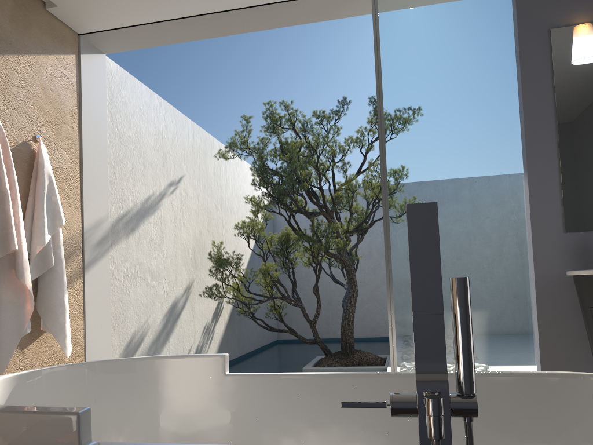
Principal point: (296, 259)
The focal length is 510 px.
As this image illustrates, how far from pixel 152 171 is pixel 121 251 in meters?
1.02

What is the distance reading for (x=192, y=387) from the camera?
1.91m

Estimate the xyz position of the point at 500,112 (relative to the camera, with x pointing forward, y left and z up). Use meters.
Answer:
(3.33, -1.33, 0.96)

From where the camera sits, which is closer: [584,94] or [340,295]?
[584,94]

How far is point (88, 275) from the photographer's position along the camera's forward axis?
3.96 m

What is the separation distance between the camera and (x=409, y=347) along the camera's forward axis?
339 centimetres

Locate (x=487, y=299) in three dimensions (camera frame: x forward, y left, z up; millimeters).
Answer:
(3299, -1233, -255)

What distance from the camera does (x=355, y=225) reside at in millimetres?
6659

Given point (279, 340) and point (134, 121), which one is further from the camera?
point (279, 340)

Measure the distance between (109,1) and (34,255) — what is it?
1.84 metres

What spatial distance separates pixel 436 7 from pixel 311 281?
6441 millimetres

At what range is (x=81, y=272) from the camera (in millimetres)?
3894

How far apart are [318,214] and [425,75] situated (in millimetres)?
2703

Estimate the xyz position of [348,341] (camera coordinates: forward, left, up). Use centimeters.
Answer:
(632, -64, -101)

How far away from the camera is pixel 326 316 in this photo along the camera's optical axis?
9.41 metres

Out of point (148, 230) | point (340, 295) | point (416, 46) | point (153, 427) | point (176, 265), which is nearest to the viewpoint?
point (153, 427)

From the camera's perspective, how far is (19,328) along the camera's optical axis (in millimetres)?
3098

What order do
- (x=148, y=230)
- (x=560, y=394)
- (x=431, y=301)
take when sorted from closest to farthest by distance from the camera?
(x=431, y=301) < (x=560, y=394) < (x=148, y=230)

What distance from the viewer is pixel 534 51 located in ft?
10.5

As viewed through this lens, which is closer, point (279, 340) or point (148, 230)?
point (148, 230)

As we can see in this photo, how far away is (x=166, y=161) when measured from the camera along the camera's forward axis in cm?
540

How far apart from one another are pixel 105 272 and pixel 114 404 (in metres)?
2.52

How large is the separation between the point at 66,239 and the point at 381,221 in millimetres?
6431
